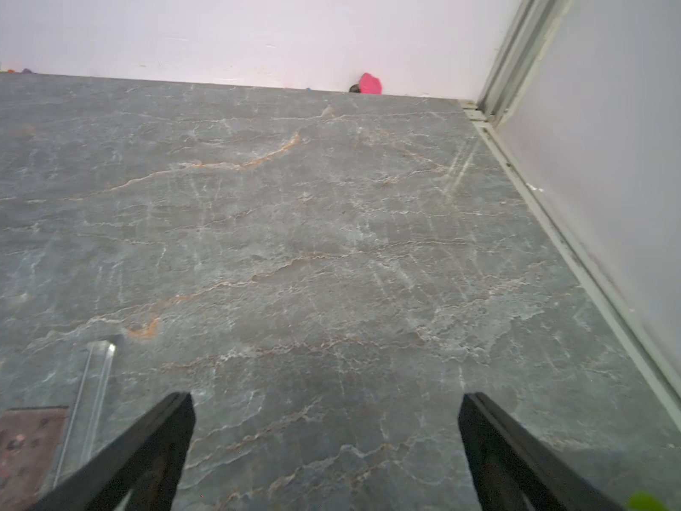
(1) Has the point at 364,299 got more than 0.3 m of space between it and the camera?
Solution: no
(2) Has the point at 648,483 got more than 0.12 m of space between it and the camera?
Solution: yes
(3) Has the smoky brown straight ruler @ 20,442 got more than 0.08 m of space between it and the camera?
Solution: yes
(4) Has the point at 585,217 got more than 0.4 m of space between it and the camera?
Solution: no
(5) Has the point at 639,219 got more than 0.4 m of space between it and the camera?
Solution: no
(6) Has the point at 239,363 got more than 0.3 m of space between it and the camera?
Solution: no
